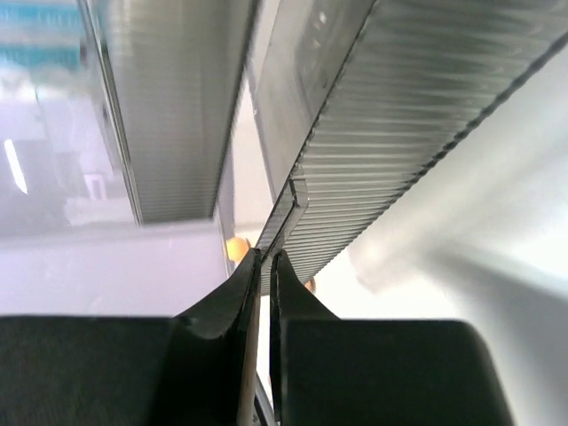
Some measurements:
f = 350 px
Operator: Which object, pixel (277, 268) or pixel (229, 292), has more distance to the camera? Tell me briefly.
Robot: Pixel (277, 268) is farther.
